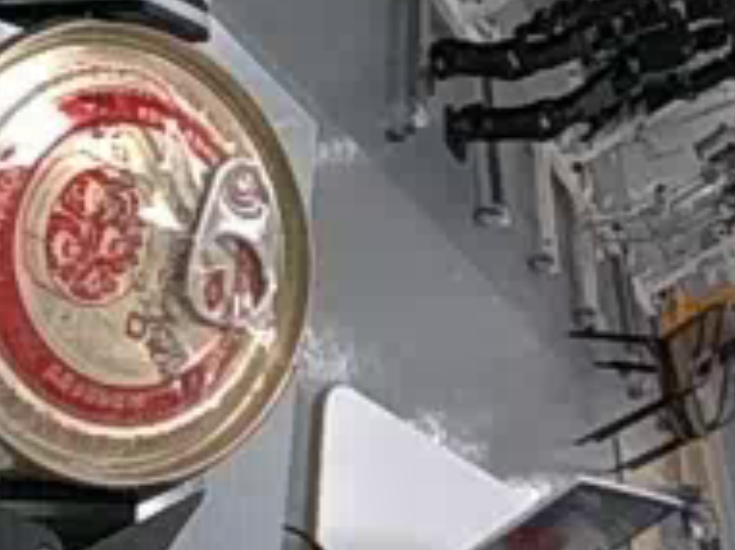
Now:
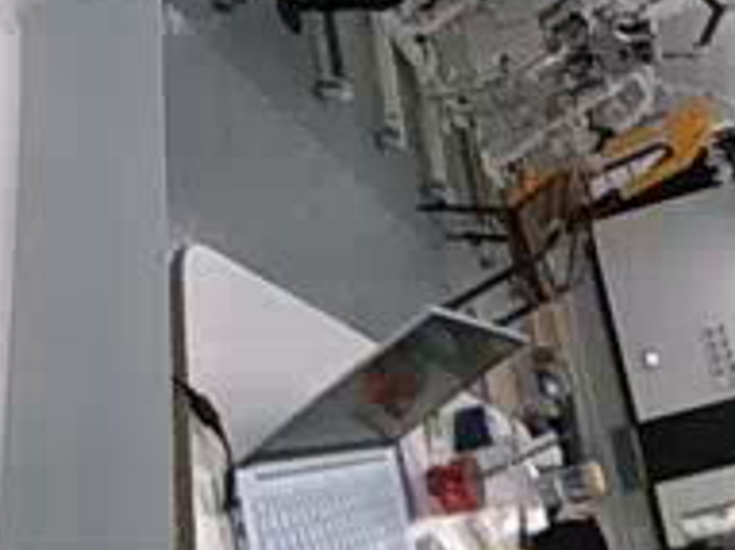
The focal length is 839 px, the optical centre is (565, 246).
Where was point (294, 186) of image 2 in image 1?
[448, 309]
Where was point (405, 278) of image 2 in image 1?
[548, 405]
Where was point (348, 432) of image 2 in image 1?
out of view
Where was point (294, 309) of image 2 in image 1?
[434, 455]
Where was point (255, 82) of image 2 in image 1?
[419, 207]
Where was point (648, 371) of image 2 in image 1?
out of view
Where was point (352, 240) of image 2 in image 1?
[500, 364]
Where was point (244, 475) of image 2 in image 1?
out of view
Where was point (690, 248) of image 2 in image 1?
out of view
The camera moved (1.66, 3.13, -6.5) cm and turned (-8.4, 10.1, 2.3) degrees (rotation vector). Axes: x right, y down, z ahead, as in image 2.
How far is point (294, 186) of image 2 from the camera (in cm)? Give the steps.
Same point in image 1: (448, 309)
Lens distortion: small
Without the rotation = (448, 309) rotated by (8.4, -10.1, -2.3) degrees = (292, 193)
Shift in y = 193 - 186 = 7 px, too small to triangulate
Estimated depth ≈ 285.0 cm
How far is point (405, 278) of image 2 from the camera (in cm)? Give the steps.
Same point in image 1: (548, 405)
Lens distortion: small
Without the rotation = (548, 405) rotated by (8.4, -10.1, -2.3) degrees = (403, 285)
Shift in y = 285 - 278 = 7 px, too small to triangulate
Estimated depth ≈ 364.0 cm
